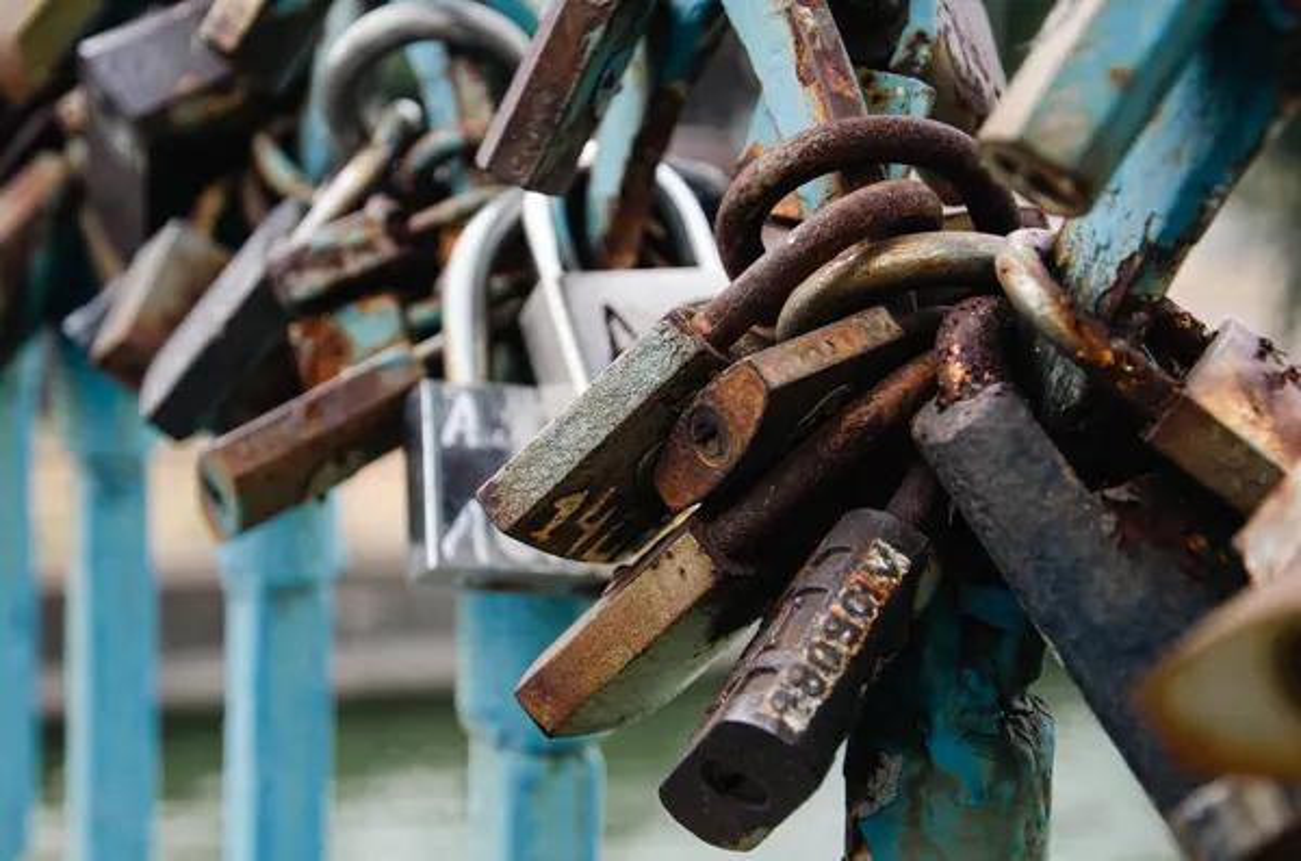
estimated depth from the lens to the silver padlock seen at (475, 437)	65.8 cm
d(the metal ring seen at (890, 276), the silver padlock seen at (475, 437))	21.0 cm
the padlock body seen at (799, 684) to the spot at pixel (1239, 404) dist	7.5 cm
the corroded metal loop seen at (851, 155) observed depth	46.9 cm
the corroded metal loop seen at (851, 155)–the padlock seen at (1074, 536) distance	8.2 cm
